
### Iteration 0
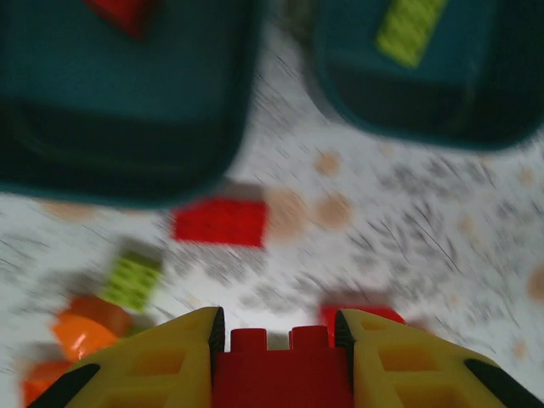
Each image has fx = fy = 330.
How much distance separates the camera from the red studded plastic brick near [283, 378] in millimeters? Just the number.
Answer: 86
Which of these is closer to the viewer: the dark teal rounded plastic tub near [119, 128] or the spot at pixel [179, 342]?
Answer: spot at pixel [179, 342]

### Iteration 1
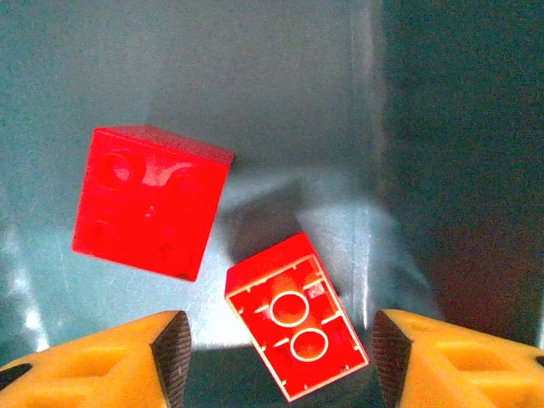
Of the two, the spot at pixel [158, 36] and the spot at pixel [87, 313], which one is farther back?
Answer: spot at pixel [87, 313]
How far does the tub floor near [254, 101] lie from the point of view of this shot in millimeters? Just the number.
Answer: 109

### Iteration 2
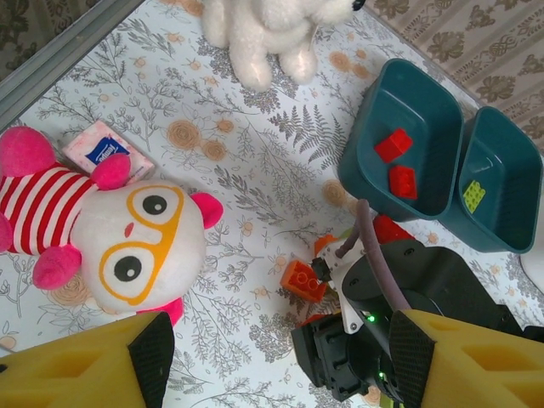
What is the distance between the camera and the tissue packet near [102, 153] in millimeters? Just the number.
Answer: 334

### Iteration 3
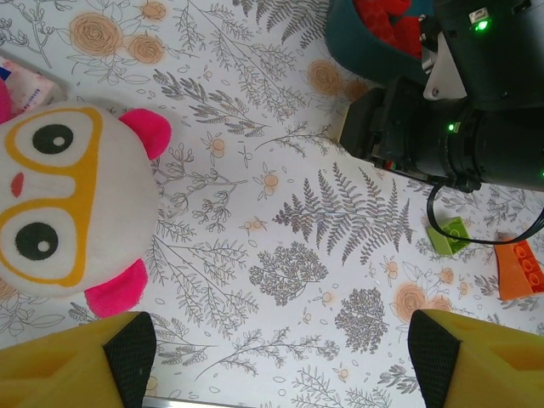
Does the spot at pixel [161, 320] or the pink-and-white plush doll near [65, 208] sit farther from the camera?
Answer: spot at pixel [161, 320]
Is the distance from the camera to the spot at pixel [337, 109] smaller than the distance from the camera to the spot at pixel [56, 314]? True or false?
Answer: False
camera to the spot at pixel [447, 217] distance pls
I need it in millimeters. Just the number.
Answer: 376
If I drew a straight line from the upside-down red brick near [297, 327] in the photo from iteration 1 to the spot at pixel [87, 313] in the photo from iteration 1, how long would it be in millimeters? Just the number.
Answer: 79
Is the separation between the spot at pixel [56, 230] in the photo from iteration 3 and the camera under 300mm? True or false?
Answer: True
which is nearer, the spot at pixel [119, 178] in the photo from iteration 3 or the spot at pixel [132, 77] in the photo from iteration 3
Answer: spot at pixel [119, 178] in the photo from iteration 3
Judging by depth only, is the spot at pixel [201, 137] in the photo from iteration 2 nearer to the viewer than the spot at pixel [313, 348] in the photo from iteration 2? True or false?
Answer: False
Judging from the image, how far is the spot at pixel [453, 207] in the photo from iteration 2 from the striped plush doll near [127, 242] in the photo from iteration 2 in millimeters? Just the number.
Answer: 440
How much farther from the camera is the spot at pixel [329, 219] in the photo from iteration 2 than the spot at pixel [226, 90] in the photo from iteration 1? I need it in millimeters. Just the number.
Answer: 342
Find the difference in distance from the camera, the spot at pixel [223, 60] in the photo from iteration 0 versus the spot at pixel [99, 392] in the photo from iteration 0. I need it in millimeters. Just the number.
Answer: 168
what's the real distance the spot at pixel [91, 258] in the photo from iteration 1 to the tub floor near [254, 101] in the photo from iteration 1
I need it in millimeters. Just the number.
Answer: 81
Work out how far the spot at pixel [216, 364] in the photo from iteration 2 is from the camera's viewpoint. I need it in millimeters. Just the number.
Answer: 345
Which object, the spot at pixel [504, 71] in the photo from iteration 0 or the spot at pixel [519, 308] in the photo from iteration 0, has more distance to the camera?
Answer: spot at pixel [519, 308] in the photo from iteration 0
